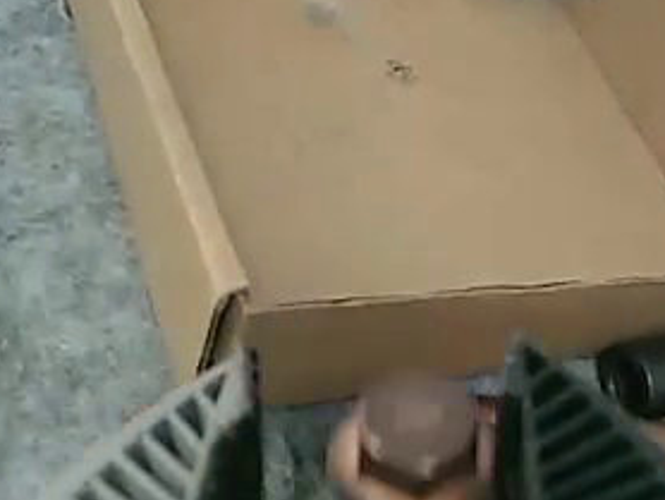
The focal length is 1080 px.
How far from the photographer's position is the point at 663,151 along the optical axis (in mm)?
325

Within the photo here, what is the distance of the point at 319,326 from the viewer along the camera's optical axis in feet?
0.67

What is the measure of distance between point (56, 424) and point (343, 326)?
5.8cm

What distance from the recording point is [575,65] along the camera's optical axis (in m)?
0.35

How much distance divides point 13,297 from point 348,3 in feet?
0.53

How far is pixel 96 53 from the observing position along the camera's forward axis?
0.875 feet

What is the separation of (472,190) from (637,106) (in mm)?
73

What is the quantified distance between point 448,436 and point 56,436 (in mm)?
107

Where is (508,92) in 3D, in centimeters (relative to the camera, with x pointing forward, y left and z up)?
(33.2, -5.5, 4.9)

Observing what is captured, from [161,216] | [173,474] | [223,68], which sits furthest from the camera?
[223,68]

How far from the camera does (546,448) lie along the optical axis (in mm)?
108

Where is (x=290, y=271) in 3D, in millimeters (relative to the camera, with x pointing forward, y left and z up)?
(261, 10, -5)

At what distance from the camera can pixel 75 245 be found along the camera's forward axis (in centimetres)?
24.0

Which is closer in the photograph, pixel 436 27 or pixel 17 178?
pixel 17 178

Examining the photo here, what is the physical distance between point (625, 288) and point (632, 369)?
0.03 metres

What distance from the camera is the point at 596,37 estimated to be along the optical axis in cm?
35.2

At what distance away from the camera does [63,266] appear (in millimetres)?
236

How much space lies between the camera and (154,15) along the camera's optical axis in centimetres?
31.6

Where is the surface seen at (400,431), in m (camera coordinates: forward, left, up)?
(0.126, -0.008, -0.021)

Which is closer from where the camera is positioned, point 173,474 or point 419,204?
point 173,474

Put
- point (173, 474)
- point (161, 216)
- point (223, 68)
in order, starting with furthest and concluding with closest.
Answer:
point (223, 68) → point (161, 216) → point (173, 474)

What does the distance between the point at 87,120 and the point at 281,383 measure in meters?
0.09
